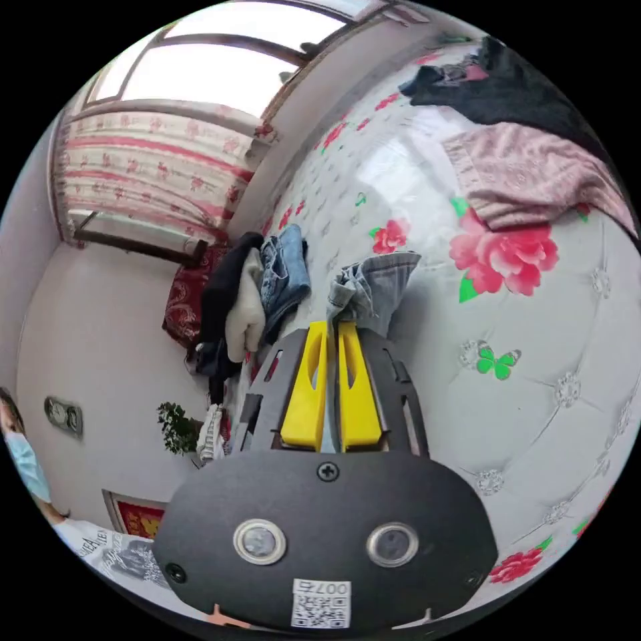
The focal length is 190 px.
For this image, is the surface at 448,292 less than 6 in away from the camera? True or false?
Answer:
false
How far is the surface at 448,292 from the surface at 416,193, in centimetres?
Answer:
21.7 cm
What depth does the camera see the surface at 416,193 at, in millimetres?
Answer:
272 mm
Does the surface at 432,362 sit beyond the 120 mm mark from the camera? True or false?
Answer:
true
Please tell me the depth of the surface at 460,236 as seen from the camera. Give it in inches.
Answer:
8.0 in
